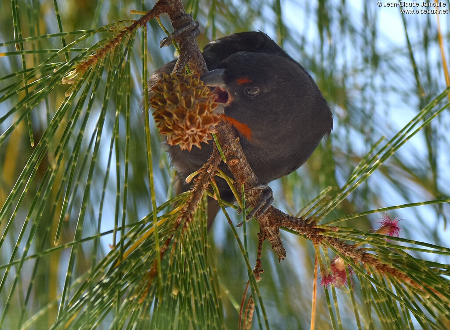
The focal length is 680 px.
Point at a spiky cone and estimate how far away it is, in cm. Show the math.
Pixel: (184, 110)
Edge pixels: (165, 73), (200, 147)
Apparent size = sqrt((200 - 165)^2 + (147 - 73)^2) = 82 px
Physical size: about 2.0 cm
Depth = focal length * physical size / apparent size = 680 * 2.0 / 82 = 16.6 cm
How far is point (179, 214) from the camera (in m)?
0.179
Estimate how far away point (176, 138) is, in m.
0.168
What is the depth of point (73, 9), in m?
0.249
